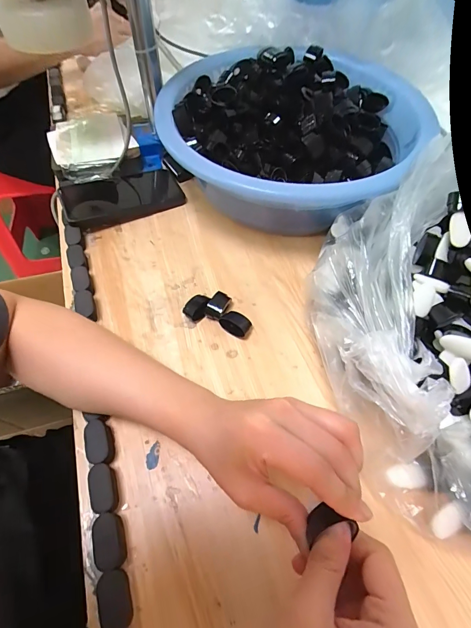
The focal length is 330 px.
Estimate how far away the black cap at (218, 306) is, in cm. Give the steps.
Opposite edges: (225, 294), (208, 318)
Physical span ~ 3.4 cm
Span in the image = sqrt((225 - 208)**2 + (318 - 294)**2) = 29 px
Distance from the camera = focal length * physical span / span in the image = 330 * 3.4 / 29 = 38.7 cm
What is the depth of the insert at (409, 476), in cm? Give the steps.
Opposite edges: (386, 476), (427, 476)
Physical span ~ 3.5 cm
Span in the image = 427 - 386 = 41 px
Distance from the camera = focal length * physical span / span in the image = 330 * 3.5 / 41 = 28.2 cm
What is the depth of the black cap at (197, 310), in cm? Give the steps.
Opposite edges: (205, 296), (190, 320)
Physical span ~ 3.3 cm
Span in the image = sqrt((205 - 190)**2 + (320 - 296)**2) = 28 px
Distance from the camera = focal length * physical span / span in the image = 330 * 3.3 / 28 = 38.9 cm
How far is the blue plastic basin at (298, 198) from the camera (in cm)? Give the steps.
Opposite edges: (154, 109), (440, 132)
Physical span ~ 40.2 cm
Span in the image = sqrt((440 - 154)**2 + (132 - 109)**2) = 287 px
Distance from the camera = focal length * physical span / span in the image = 330 * 40.2 / 287 = 46.2 cm
